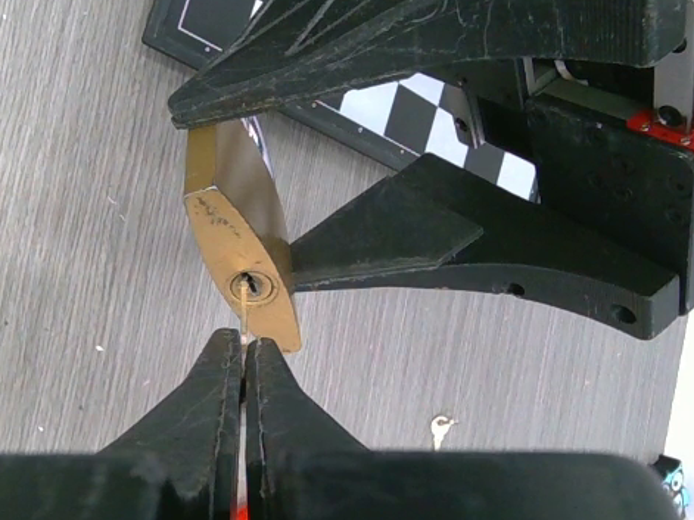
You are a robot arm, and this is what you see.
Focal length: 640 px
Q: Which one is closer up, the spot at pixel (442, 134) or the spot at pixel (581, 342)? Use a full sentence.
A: Looking at the spot at pixel (442, 134) and the spot at pixel (581, 342), the camera sits closer to the spot at pixel (442, 134).
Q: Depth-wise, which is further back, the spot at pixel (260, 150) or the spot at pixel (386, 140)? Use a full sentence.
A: Between the spot at pixel (260, 150) and the spot at pixel (386, 140), the object deeper in the scene is the spot at pixel (386, 140).
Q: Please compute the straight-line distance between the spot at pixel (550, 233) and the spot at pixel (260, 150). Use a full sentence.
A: The 3D distance between the spot at pixel (550, 233) and the spot at pixel (260, 150) comes to 92 mm.
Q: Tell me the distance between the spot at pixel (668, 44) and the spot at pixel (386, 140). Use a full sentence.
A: Taking depth into account, the spot at pixel (668, 44) and the spot at pixel (386, 140) are 278 mm apart.
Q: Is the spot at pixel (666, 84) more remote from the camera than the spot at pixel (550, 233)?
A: No
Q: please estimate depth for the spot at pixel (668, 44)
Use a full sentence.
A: The estimated depth of the spot at pixel (668, 44) from the camera is 130 mm.
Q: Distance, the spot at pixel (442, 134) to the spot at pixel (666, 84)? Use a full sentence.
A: The estimated distance from the spot at pixel (666, 84) to the spot at pixel (442, 134) is 281 mm.
